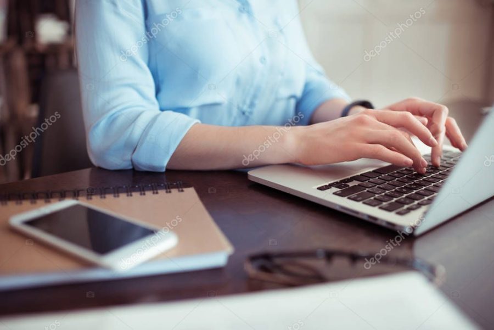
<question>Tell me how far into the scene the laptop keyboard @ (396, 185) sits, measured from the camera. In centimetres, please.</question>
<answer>68.8</answer>
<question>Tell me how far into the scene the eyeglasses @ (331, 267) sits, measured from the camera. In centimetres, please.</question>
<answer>54.2</answer>
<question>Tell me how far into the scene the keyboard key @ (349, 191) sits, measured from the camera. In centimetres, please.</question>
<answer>66.3</answer>
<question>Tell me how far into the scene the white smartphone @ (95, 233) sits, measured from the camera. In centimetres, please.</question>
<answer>54.7</answer>
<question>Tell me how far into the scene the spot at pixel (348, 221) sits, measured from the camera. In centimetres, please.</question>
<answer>62.4</answer>
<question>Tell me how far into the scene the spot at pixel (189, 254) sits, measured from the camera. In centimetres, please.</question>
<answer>53.3</answer>
